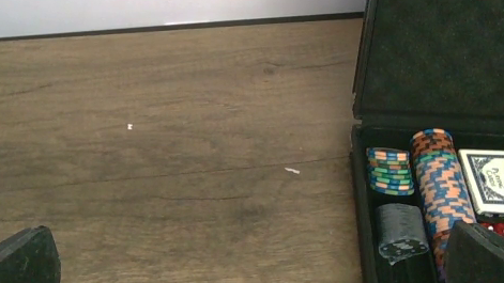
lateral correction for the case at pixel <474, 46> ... right
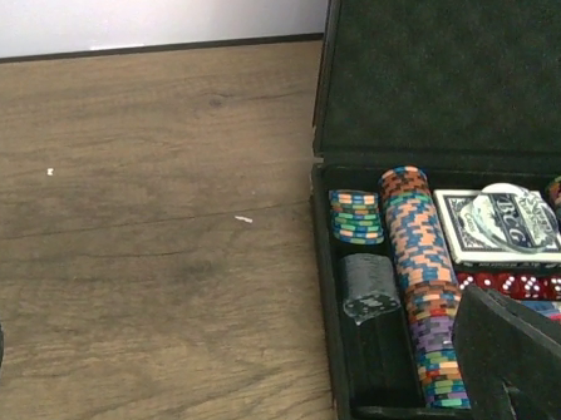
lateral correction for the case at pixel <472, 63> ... right
